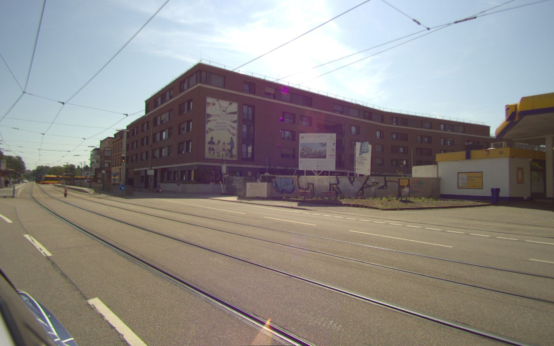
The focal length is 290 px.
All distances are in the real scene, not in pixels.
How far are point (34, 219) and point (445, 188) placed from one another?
25.7 meters

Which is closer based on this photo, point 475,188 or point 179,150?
point 475,188

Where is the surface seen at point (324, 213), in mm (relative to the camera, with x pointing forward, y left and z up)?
(16191, -2912, -2276)

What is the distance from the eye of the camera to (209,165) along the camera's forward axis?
1571 inches

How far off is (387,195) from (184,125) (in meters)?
31.1

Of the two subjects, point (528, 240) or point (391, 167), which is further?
point (391, 167)

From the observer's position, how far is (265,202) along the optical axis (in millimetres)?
22882

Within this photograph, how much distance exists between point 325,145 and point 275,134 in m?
23.3

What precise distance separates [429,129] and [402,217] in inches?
2498

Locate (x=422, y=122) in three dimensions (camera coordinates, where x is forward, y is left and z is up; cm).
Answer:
(6765, -3518, 1138)

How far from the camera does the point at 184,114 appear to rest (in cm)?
4259

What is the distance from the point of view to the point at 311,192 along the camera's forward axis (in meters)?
24.8

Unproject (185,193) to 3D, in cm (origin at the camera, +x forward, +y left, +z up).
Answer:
(3855, 1169, -276)

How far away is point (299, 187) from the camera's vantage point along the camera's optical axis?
2506 centimetres

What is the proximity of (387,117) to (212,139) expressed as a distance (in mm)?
41591

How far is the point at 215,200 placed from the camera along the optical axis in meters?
26.2

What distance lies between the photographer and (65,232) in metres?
8.16

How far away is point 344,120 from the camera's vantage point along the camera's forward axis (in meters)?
56.0

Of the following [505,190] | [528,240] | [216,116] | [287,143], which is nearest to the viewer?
[528,240]

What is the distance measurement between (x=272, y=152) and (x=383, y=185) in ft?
80.3

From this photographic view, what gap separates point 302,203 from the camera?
21.6 meters

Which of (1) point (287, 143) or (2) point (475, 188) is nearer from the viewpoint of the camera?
(2) point (475, 188)

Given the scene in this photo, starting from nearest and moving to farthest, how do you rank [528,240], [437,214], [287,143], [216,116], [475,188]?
1. [528,240]
2. [437,214]
3. [475,188]
4. [216,116]
5. [287,143]
